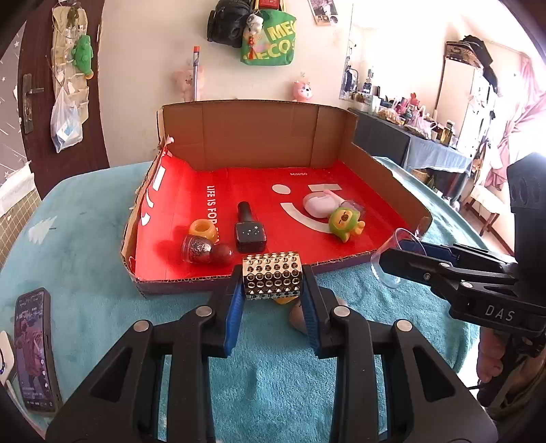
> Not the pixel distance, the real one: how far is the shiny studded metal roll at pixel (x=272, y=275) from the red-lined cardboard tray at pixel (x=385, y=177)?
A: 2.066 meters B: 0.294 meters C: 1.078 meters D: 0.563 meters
B
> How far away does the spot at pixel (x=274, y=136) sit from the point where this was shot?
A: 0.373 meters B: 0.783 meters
A
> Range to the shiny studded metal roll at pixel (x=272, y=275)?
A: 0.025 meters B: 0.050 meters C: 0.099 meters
C
